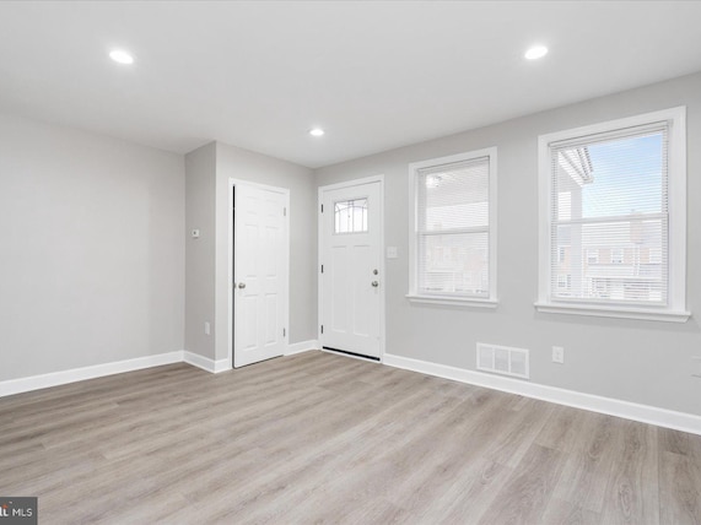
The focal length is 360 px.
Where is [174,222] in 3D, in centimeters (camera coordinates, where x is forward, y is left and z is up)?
(432, 213, 48)

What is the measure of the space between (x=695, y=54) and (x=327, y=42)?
239 centimetres

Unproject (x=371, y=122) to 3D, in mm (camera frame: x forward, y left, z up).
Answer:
(3449, -197, 1348)

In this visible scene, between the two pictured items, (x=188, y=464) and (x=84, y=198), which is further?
(x=84, y=198)

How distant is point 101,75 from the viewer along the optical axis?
255 centimetres

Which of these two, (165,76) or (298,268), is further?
(298,268)

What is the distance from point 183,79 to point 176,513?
273 centimetres

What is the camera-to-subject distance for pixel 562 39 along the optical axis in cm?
221

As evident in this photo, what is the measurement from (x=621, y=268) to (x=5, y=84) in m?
4.94

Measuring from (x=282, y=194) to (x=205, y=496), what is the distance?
3487 millimetres

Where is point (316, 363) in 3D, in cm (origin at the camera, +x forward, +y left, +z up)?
(429, 42, -121)

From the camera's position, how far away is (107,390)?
332cm

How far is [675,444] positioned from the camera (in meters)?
2.38

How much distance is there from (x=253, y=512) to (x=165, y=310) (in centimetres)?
312

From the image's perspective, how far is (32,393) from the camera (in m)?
3.22

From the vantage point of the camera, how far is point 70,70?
8.14 ft

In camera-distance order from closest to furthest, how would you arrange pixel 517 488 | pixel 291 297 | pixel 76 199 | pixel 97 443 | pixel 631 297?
pixel 517 488, pixel 97 443, pixel 631 297, pixel 76 199, pixel 291 297

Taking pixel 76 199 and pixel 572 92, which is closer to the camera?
pixel 572 92

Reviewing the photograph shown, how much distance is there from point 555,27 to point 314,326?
13.3ft

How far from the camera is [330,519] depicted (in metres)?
1.67

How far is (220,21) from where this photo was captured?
2021 millimetres

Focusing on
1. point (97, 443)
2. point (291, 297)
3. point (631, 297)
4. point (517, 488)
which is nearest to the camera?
point (517, 488)

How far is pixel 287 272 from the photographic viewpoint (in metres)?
4.69
